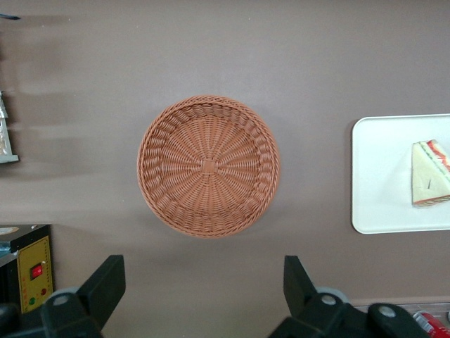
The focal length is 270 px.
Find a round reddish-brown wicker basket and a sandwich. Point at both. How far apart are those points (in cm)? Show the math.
Round reddish-brown wicker basket: pixel (209, 165), depth ~ 60.2 cm
Sandwich: pixel (430, 173), depth ~ 57.0 cm
Offset in the image plane ~ 46.8 cm
Depth offset = 60.2 - 57.0 = 3.2 cm
Distance = sqrt(offset in the image plane**2 + depth offset**2) = sqrt(46.8**2 + 3.2**2) = 46.9 cm
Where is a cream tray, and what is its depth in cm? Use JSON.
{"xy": [384, 176], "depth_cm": 61.9}
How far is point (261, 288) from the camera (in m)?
0.642
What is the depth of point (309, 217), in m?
0.627
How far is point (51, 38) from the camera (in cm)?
58.2
